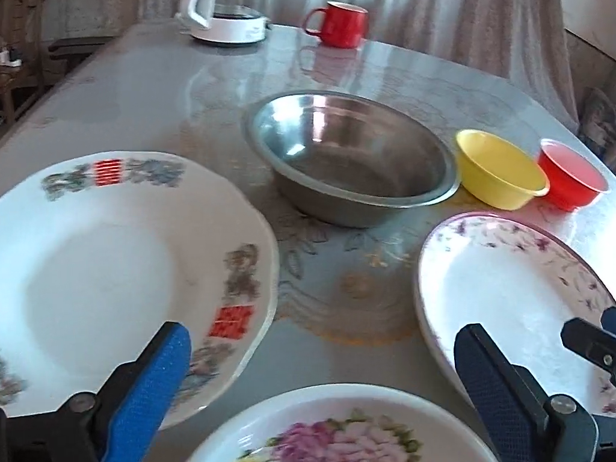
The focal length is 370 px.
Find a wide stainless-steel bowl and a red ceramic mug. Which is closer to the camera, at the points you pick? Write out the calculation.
Wide stainless-steel bowl: pixel (352, 162), depth: about 34.6 cm
Red ceramic mug: pixel (346, 23), depth: about 64.2 cm
Depths: 34.6 < 64.2
Closer: wide stainless-steel bowl
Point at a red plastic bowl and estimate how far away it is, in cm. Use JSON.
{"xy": [576, 183], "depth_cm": 35.7}
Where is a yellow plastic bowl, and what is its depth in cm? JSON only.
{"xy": [509, 189], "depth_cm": 32.5}
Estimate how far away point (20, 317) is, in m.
0.150
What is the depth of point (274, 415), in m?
0.148
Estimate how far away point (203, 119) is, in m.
0.366
